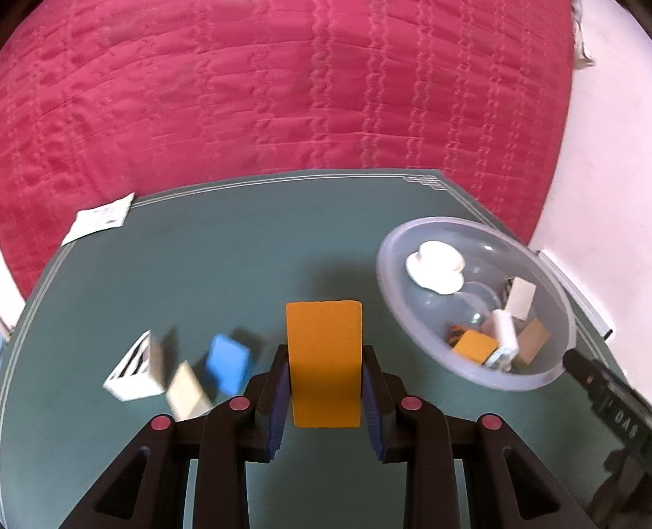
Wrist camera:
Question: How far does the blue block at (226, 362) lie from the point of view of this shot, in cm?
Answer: 16.8

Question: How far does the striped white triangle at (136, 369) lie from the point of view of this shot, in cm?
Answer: 14.2

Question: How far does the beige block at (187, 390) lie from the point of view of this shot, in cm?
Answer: 14.8

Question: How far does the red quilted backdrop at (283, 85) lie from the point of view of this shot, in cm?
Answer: 38.4

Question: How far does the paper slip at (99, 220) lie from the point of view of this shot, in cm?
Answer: 34.6

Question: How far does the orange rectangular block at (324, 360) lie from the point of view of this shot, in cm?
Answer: 9.9

